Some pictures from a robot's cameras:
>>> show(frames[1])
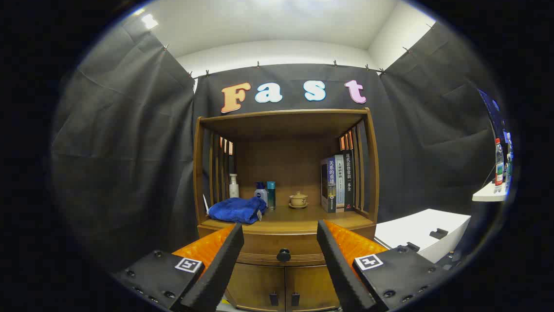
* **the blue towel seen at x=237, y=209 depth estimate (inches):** 19.7
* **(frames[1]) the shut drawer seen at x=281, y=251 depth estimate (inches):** 15.1
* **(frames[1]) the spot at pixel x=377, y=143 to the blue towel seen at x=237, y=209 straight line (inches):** 53.5
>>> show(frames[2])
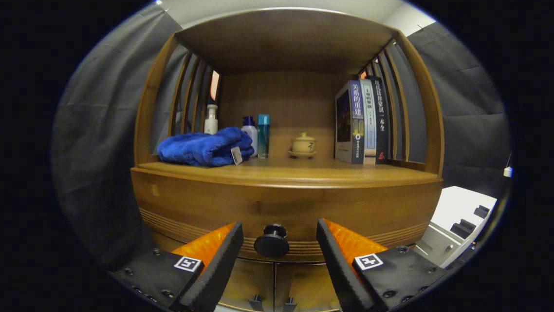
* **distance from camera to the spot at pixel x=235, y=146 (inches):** 13.1
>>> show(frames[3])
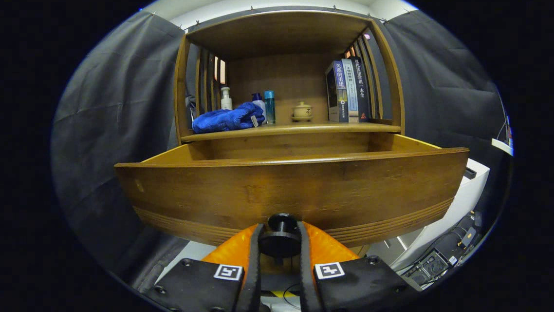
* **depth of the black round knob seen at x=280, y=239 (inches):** 4.3
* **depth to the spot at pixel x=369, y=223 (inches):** 5.6
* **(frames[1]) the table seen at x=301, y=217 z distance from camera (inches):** 22.1
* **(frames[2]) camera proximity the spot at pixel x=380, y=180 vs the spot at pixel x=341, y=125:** spot at pixel x=380, y=180
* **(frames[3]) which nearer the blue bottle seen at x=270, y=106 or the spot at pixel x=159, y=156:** spot at pixel x=159, y=156
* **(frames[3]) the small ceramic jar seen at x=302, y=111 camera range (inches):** 22.8
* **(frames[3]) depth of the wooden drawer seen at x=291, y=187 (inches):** 5.6
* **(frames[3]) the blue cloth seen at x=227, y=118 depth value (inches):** 14.9
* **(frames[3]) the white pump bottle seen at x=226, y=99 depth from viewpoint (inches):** 23.1
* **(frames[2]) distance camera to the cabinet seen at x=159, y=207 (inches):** 8.6
